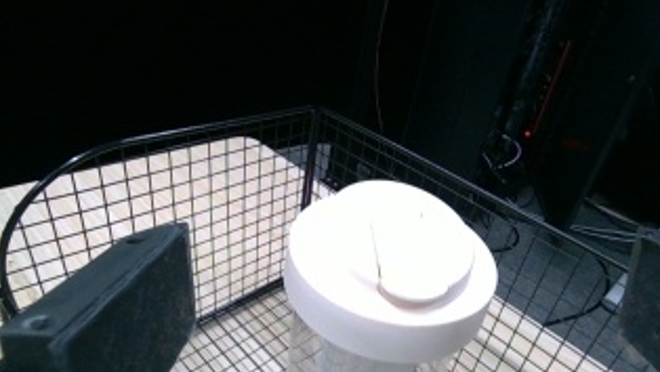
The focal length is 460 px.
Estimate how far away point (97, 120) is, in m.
1.08
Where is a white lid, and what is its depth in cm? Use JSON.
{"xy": [389, 274], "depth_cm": 15.3}
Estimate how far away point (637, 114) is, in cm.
152.1
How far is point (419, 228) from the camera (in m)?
0.18
